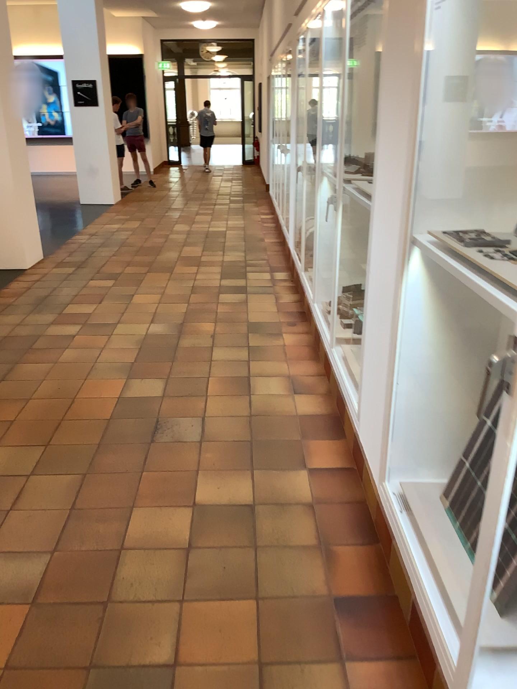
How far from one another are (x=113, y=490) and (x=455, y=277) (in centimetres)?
172

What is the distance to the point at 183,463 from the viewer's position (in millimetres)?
2705

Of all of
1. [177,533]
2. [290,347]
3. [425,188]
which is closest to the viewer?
[425,188]

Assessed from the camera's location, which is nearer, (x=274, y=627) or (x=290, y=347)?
(x=274, y=627)

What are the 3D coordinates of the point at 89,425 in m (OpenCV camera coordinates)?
(-0.89, 0.47, 3.04)

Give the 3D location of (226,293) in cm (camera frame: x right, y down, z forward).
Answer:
(-27, -38, 497)

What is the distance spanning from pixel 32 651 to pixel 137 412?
5.02 ft

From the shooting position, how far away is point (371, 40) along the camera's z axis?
11.8 ft

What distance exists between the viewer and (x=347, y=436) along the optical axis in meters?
2.93

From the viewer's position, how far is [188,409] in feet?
10.5

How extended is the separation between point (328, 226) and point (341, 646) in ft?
10.2

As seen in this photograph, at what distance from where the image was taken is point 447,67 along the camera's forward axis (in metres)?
1.75

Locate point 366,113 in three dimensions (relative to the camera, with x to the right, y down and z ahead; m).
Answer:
(0.71, -1.47, 3.76)

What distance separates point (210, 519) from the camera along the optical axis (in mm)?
2330

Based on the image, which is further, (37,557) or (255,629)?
(37,557)

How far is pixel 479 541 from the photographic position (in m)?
1.31

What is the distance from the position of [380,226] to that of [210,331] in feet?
7.86

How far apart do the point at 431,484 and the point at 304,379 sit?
1449 mm

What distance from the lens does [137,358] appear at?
12.6 feet

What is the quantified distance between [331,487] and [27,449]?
1.48m

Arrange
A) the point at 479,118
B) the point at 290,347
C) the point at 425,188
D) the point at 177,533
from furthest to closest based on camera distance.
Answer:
1. the point at 290,347
2. the point at 177,533
3. the point at 425,188
4. the point at 479,118

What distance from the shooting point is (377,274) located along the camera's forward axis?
206 cm

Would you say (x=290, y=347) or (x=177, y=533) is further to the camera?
(x=290, y=347)
